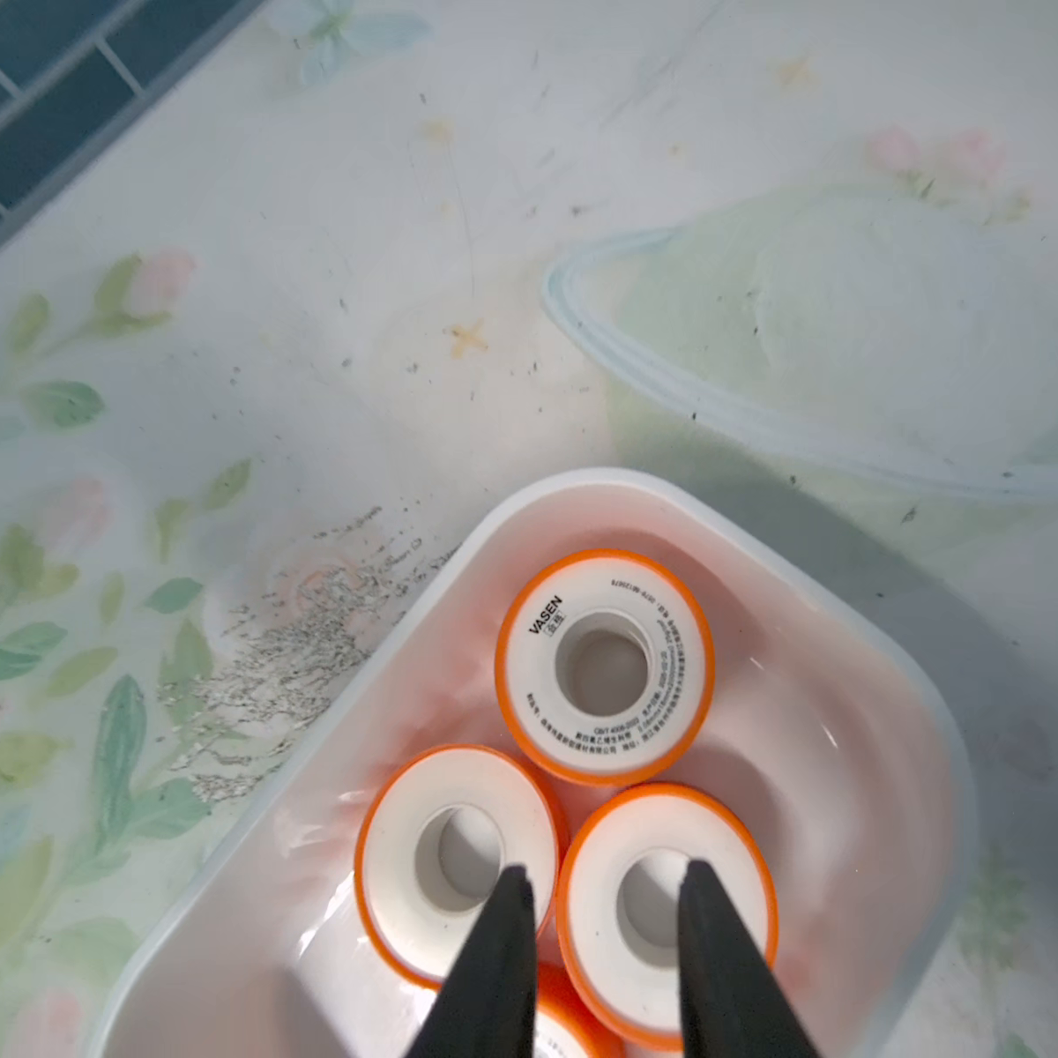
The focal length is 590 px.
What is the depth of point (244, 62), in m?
0.404
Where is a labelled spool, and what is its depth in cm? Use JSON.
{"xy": [603, 651], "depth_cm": 22.0}
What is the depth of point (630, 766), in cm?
18.5
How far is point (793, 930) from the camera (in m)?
0.209
